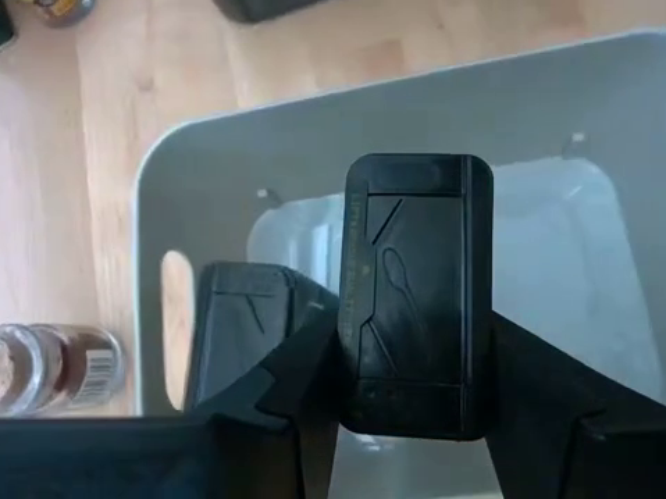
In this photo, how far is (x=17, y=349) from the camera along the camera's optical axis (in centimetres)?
18.6

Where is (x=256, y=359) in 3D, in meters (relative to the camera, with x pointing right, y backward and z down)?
(-0.022, -0.133, 0.032)

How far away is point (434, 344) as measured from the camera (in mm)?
82

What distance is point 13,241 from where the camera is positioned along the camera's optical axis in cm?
26.6

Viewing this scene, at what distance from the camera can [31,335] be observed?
7.60 inches

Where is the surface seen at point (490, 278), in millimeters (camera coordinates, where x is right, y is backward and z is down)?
(30, -84, 6)

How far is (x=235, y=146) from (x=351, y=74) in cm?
9.2

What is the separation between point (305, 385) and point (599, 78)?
0.151m

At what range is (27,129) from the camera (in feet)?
0.923

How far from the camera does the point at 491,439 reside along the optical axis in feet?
0.284

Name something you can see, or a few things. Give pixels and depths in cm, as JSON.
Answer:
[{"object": "dark grey spice block", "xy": [417, 291], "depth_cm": 8.4}]

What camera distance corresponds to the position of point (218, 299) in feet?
0.457

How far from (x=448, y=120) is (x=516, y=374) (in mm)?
126

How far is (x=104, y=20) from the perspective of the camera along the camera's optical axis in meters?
0.287

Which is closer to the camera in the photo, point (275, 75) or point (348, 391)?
point (348, 391)

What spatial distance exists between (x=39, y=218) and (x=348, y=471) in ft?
0.717

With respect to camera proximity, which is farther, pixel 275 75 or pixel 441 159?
pixel 275 75

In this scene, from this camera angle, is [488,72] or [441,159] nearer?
[441,159]
